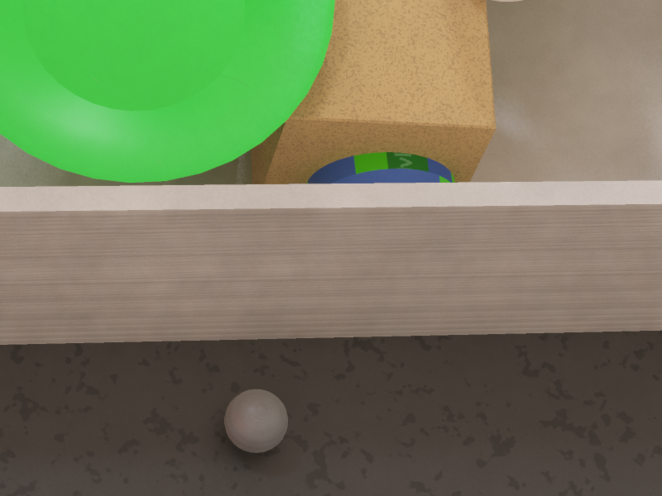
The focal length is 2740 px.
Prompt: Depth to the ball at (x=256, y=421), please. Give it in inches. Tell me briefly.
Response: Close to 42.1 inches.

Prompt: Distance, point (x=11, y=312) to the ball at (x=256, y=421), in inches? Tell me briefly.
Response: My estimate is 4.1 inches.

Prompt: What's the depth to point (x=108, y=269), in inches? Tell me briefly.
Response: I'd estimate 40.8 inches.

Prompt: the camera and point (x=626, y=211) more than 80 inches apart?
Response: No

Prompt: What depth would a depth sensor at the camera report for point (x=11, y=312), in inches? Tell me briefly.
Response: Somewhere near 41.8 inches.

